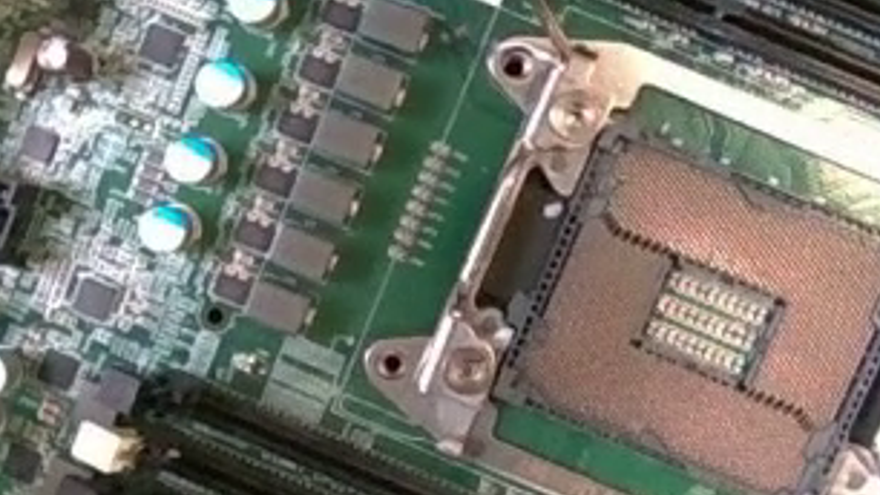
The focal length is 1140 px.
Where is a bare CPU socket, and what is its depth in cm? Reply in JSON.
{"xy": [706, 315], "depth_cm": 19.7}
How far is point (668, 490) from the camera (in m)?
0.200
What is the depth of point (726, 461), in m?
0.197
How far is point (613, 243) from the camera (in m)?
0.195
